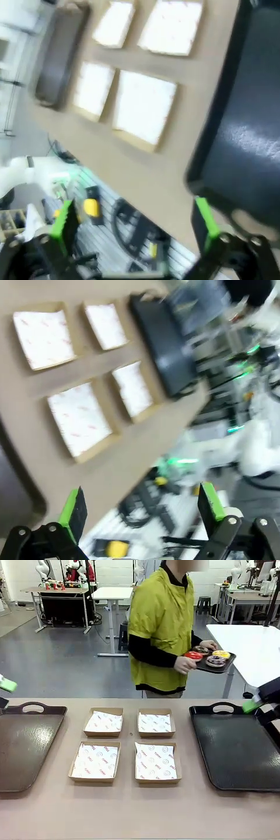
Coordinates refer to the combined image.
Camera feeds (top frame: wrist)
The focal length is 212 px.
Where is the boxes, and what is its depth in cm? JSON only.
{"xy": [144, 107], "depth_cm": 44.4}
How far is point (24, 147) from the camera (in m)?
3.171
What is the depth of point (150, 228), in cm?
60.3
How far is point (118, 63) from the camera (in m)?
0.513
